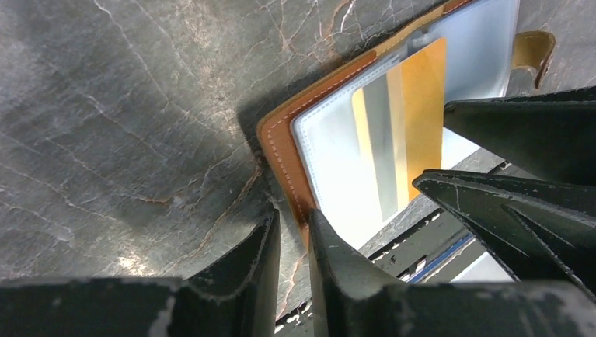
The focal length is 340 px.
- Is the point at <258, 195> set back farther from the camera than the point at <30, 203>? (Y/N)
- Y
- Measure the straight-line distance from the point at <353, 120> to the point at <343, 144>.
- roughly 10 millimeters
- Looking from the camera, how much further away is the point at <343, 144> than the point at <198, 38>?
- Around 42 millimeters deeper.
- The point at <341, 161> closer than 200 millimeters to the lens? (Y/N)
- Y
- Need to know how much deeper the point at <353, 120> is than the point at <1, 104>.
- 57 millimeters behind.
- distance the point at <1, 104> and the point at <258, 195>
- Looks like 86 millimeters.
